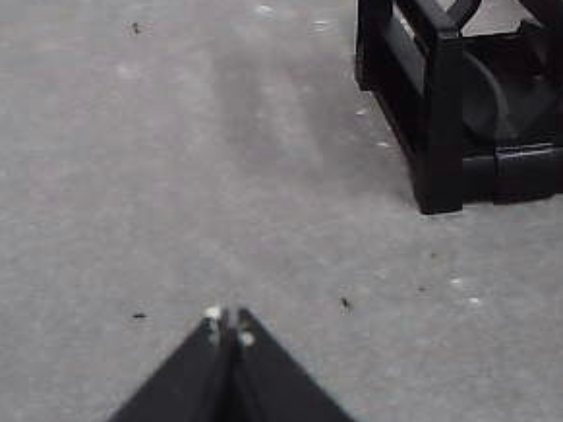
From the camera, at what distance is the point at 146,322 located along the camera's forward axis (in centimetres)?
30.2

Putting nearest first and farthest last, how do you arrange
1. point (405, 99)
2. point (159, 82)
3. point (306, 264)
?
point (306, 264)
point (405, 99)
point (159, 82)

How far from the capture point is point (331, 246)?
0.335 metres

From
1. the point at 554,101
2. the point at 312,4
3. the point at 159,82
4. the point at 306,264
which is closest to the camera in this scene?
the point at 306,264

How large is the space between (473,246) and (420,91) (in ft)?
0.209

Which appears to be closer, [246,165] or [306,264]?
[306,264]

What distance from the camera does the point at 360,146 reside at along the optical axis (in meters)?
0.393

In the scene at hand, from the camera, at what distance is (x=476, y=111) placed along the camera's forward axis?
1.210ft

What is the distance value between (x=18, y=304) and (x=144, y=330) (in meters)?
0.048

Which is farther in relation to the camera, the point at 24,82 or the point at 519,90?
the point at 24,82

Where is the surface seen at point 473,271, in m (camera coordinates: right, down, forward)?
(0.069, 0.022, 0.323)

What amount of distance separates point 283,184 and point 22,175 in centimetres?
11.4

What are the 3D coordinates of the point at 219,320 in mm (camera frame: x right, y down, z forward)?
(-9, 16, 126)

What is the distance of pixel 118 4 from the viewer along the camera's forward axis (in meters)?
0.526

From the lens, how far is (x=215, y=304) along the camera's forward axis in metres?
0.309

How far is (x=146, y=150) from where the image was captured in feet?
1.287

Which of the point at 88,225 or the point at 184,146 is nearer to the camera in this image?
the point at 88,225

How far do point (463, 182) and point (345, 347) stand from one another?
0.306 ft

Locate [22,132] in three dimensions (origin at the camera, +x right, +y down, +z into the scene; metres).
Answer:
(-0.122, -0.037, 0.407)

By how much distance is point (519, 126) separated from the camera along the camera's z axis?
0.355 meters

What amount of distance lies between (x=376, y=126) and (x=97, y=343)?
0.174 meters

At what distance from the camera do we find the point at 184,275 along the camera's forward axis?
32.2cm

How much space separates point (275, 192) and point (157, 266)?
0.064 metres
